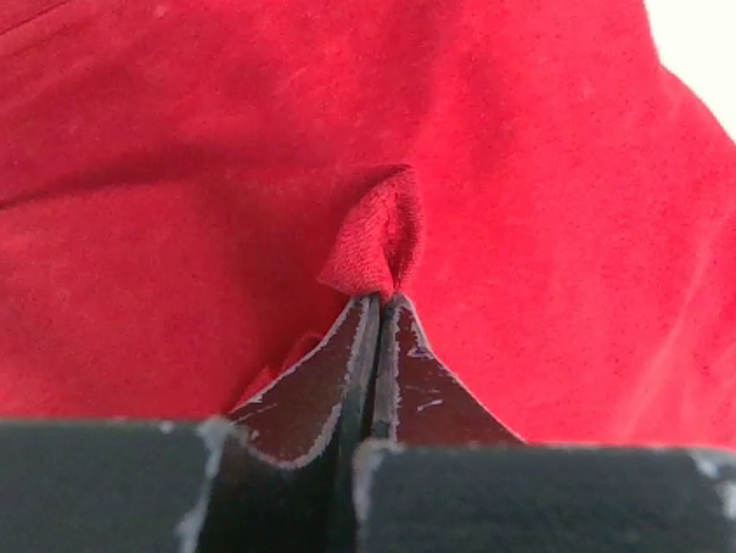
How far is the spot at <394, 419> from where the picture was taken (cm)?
approximately 8.3 cm
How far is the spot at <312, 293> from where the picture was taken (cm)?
approximately 19.2 cm
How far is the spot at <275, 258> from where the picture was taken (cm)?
approximately 19.0 cm
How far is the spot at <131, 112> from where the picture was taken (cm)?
approximately 18.5 cm
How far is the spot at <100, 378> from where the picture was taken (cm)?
approximately 18.7 cm
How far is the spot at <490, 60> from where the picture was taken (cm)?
approximately 21.0 cm
